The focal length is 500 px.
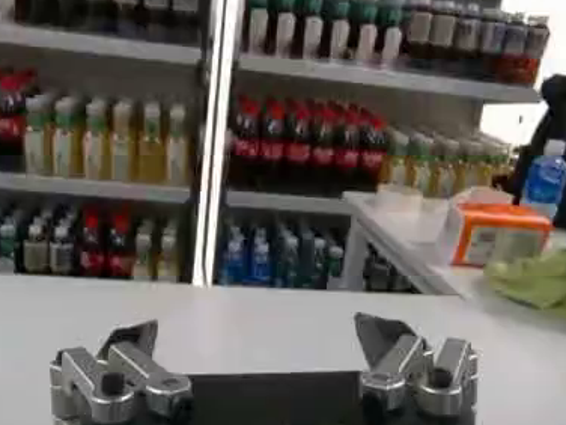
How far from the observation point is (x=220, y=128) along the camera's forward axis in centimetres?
116.4

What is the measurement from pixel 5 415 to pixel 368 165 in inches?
46.32

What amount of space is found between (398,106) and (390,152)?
1.211ft

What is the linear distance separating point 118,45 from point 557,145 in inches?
38.50

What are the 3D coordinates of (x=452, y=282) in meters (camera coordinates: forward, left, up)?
(0.760, -0.252, -0.105)

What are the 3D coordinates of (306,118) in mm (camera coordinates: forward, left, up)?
(1371, -61, 255)

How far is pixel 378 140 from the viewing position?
55.16 inches

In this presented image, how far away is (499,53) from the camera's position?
141.6cm

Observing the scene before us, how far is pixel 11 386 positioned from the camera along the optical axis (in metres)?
0.380

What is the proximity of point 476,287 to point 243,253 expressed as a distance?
773mm

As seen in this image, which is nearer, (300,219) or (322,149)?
(322,149)

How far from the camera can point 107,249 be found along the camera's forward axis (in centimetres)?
133.3

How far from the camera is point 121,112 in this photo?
125.7 cm

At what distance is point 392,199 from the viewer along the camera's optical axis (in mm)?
1140

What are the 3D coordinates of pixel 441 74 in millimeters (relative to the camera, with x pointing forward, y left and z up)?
(1414, -436, 379)

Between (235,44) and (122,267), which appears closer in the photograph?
(235,44)

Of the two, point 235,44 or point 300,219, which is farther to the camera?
point 300,219

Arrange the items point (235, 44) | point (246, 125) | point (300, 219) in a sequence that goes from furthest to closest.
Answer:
point (300, 219)
point (246, 125)
point (235, 44)

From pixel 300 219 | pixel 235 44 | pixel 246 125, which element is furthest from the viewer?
pixel 300 219

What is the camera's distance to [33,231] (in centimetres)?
128.4

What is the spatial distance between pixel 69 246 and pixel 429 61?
1109 mm

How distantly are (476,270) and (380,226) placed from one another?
227mm

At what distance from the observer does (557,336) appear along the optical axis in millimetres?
623
